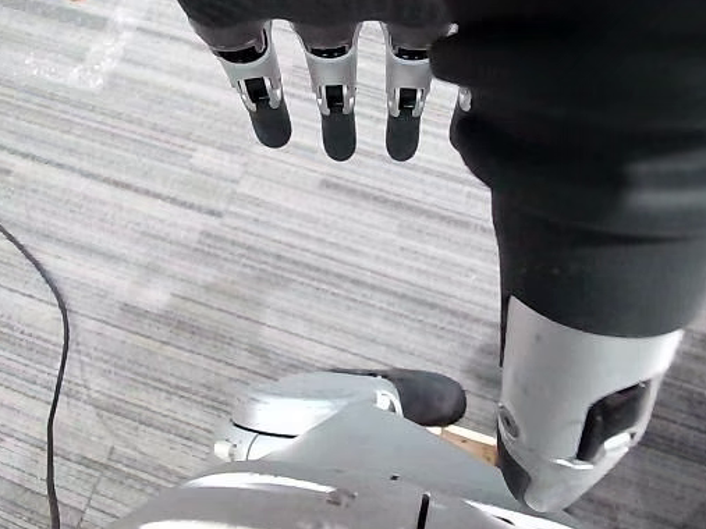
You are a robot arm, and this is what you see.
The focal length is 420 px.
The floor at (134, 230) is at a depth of 24.3 in.
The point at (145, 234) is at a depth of 24.2 in.
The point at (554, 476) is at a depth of 3.4 in.
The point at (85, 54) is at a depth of 28.0 in.
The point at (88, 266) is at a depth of 24.0 in.
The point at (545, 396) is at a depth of 3.0 in.
